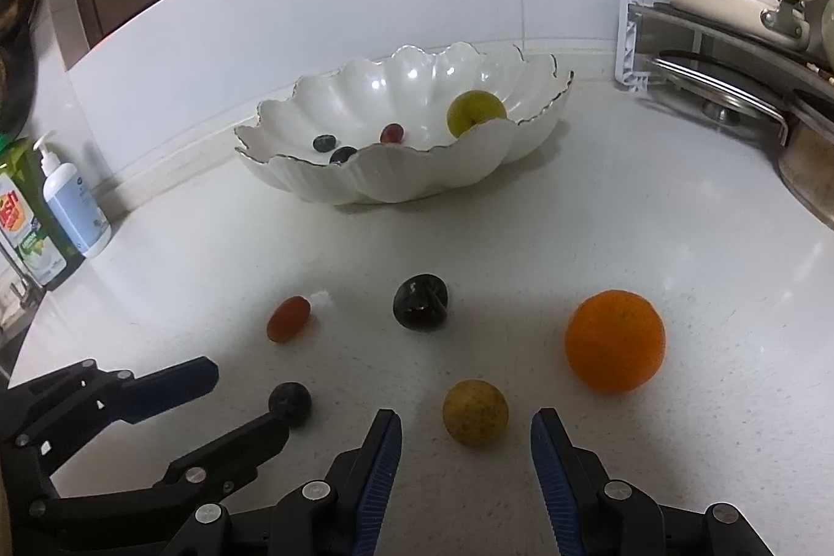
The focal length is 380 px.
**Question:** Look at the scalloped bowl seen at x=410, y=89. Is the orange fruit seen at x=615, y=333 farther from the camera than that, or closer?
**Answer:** closer

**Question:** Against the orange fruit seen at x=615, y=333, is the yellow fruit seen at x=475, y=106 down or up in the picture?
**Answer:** up

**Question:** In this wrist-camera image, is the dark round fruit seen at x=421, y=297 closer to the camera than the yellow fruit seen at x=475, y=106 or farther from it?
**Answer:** closer

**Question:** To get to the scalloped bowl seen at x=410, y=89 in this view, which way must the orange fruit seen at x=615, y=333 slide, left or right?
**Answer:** left

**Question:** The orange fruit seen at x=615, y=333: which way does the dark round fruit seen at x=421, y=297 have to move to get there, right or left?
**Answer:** right

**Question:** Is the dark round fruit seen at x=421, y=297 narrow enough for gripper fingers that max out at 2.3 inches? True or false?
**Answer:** true

